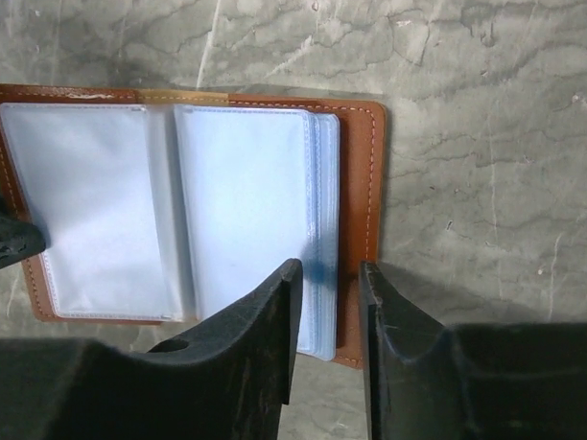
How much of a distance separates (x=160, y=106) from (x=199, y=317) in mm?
91

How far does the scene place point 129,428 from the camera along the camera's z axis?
0.04 m

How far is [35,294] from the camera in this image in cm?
20.3

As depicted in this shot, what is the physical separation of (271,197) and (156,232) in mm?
54

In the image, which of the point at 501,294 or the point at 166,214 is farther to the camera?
the point at 166,214

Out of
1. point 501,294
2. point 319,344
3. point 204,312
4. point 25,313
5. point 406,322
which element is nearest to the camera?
point 406,322

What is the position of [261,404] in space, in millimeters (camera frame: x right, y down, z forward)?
(-6, 38, 86)

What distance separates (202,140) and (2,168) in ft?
0.27

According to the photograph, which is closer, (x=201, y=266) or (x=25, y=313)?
(x=201, y=266)

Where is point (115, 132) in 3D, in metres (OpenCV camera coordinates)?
(-0.067, -0.033, 0.167)

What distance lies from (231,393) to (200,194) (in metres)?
0.11

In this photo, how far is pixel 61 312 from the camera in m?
0.20

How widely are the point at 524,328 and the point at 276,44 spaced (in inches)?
5.34

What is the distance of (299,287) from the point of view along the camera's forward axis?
14.7 cm

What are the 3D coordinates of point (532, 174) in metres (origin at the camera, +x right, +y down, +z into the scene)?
(0.072, -0.014, 0.117)

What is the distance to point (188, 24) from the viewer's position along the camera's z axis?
0.16 m

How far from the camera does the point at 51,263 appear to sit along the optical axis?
0.19 meters

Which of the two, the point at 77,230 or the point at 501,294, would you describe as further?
the point at 77,230

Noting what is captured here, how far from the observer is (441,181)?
0.431ft

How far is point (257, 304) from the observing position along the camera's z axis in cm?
10.3

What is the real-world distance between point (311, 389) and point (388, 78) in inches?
5.29

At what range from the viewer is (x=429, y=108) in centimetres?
12.7

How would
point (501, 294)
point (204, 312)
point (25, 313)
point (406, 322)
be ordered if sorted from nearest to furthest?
point (406, 322), point (501, 294), point (204, 312), point (25, 313)
